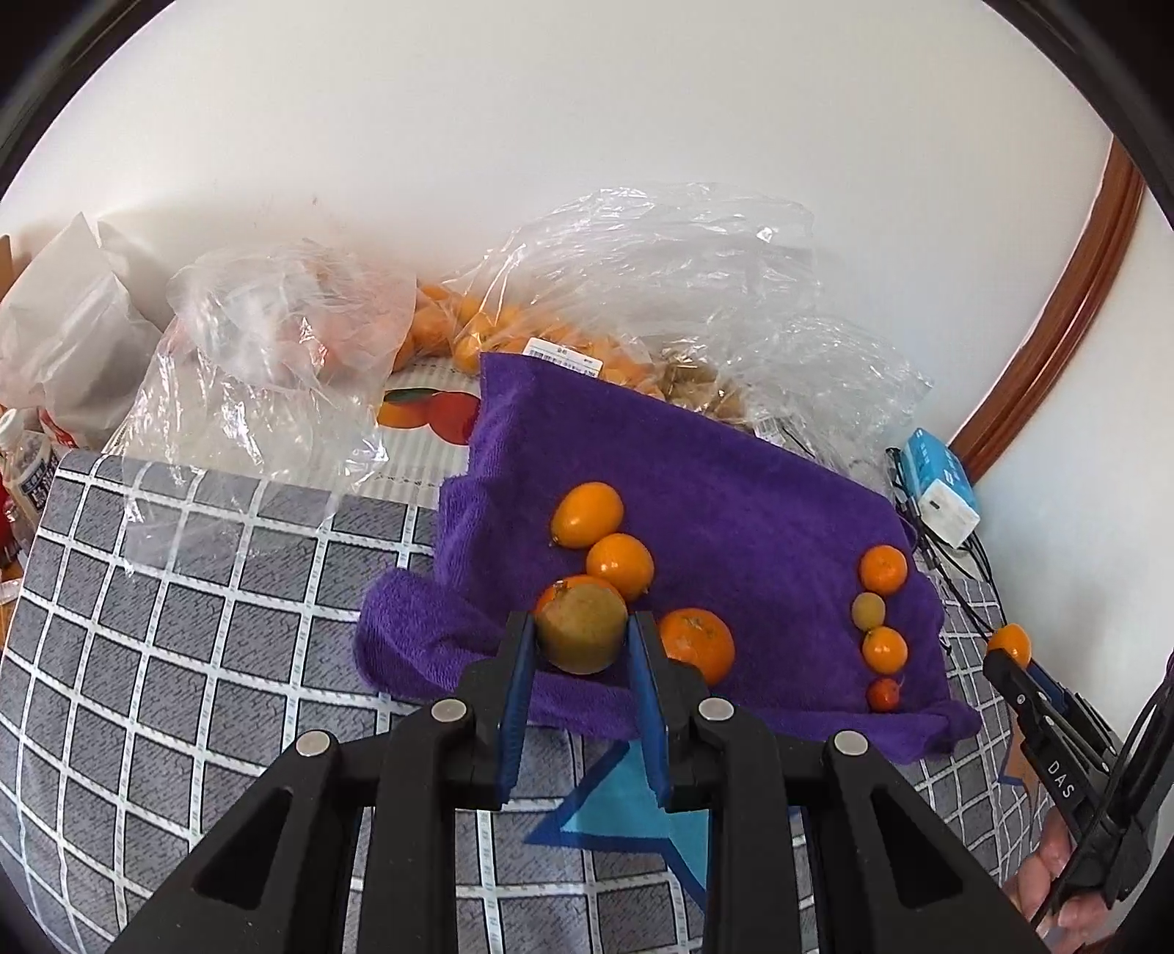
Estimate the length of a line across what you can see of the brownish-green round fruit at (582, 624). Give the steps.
Real span ≈ 2.7 cm
Endpoints: (573, 579), (592, 673)
Span in pixels = √((592 - 573)² + (673 - 579)²) = 96 px
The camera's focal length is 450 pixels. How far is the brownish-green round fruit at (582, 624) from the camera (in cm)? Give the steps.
Depth = focal length × real span / span in pixels = 450 × 2.7 / 96 = 12.7 cm
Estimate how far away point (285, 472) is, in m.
0.202
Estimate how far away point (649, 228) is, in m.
0.281
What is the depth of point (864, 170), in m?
0.265
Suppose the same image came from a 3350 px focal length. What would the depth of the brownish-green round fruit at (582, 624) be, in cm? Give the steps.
Depth = focal length × real span / span in pixels = 3350 × 2.7 / 96 = 94.2 cm
